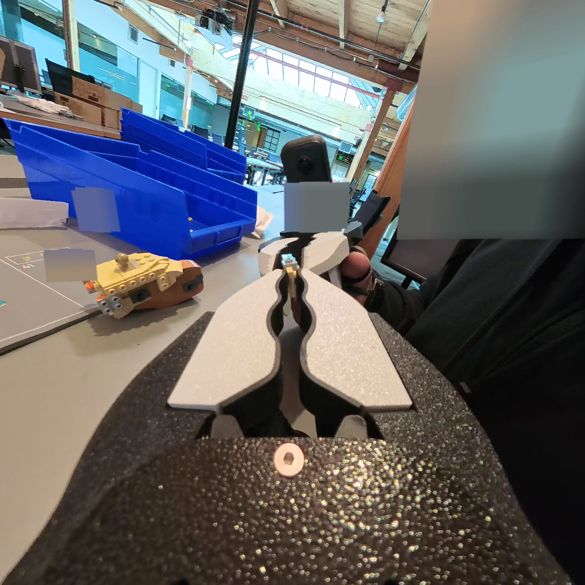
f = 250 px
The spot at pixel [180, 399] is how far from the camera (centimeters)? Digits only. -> 6.4
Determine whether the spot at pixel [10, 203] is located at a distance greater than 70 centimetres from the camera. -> No.
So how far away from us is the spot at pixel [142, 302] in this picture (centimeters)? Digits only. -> 23.7
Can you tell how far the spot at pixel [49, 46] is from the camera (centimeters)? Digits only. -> 437.7
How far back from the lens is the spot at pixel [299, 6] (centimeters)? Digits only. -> 423.8
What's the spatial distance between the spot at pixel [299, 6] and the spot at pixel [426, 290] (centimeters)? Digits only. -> 626.2
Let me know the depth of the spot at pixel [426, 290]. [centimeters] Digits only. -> 38.9
